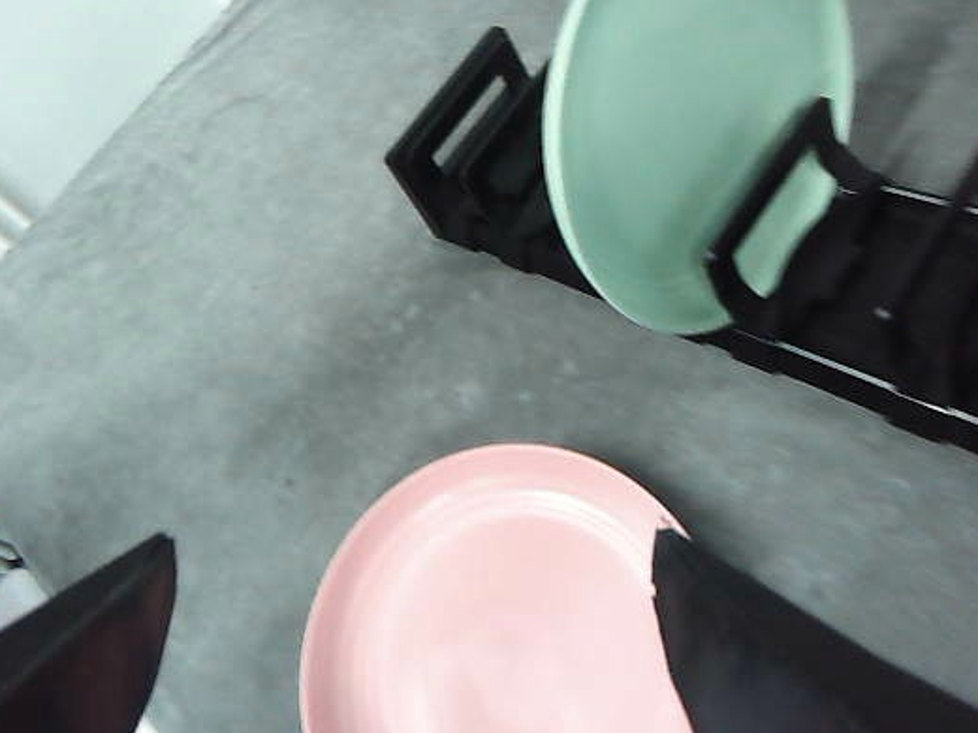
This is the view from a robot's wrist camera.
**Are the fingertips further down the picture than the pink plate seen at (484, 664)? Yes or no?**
No.

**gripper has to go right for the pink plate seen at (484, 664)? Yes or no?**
yes

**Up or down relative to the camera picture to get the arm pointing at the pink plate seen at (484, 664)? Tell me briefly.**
Down, in its own frame.

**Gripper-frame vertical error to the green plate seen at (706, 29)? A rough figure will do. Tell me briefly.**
7 centimetres up relative to the gripper axis.

